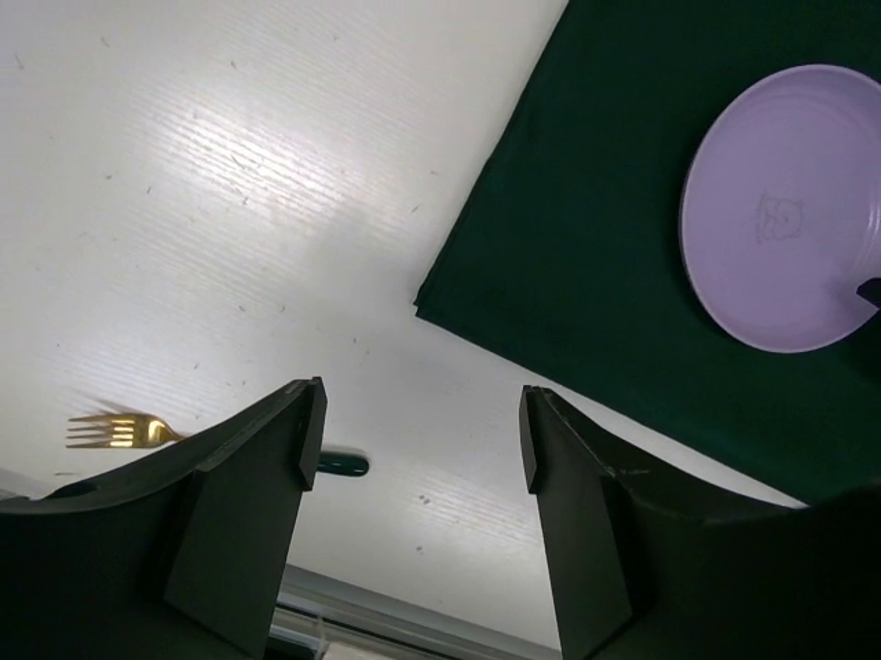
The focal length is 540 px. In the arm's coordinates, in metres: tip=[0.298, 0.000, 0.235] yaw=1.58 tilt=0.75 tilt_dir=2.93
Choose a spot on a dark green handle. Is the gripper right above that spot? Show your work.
Dark green handle: at (340, 464)
Where the gripper would land: (366, 308)
Error right in the image ≈ -0.019 m
Error up in the image ≈ -0.109 m
Image right, in the arm's axes = (cos(yaw), sin(yaw)) = (cos(1.58), sin(1.58)) = (-0.009, 1.000)
Image up, in the arm's axes = (-sin(yaw), cos(yaw)) = (-1.000, -0.009)
Move = error right × image right + error up × image up = -0.019 × (-0.009, 1.000) + (-0.109) × (-1.000, -0.009) = (0.109, -0.018) m
Goal = tip + move = (0.298, 0.000) + (0.109, -0.018) = (0.407, -0.018) m
Length of the move = √(0.109² + (-0.018)²) = 0.110 m
Lined up (within 0.02 m)? 0.110 ≥ 0.02, so no
